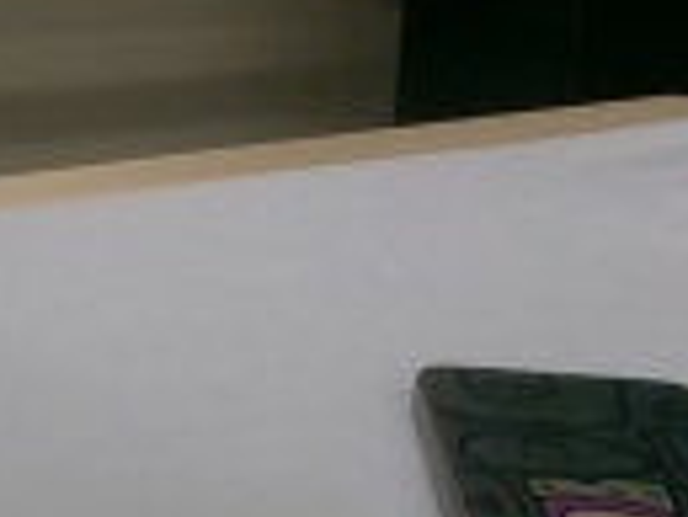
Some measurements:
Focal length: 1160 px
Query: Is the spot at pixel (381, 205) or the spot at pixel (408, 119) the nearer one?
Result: The spot at pixel (381, 205)
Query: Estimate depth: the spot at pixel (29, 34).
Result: About 1.595m
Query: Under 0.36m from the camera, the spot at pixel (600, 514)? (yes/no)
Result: Yes
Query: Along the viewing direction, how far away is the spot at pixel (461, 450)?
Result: About 0.295m
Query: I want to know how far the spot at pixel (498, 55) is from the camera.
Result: About 1.583m
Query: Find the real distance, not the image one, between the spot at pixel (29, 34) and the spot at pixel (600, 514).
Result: About 1.456m
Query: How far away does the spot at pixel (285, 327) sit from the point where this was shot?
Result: About 0.379m
